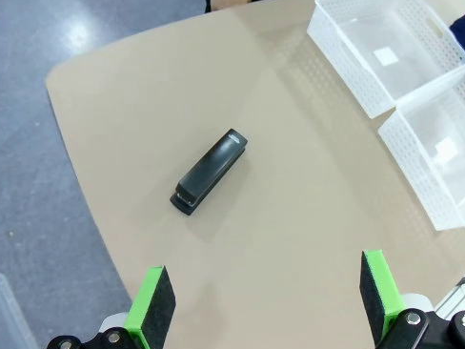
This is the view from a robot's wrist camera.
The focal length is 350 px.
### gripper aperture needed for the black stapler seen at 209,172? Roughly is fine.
Best guess: 3 cm.

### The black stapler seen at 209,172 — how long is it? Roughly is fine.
I make the black stapler seen at 209,172 about 12 cm.

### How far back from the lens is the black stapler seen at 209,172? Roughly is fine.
Roughly 39 cm.

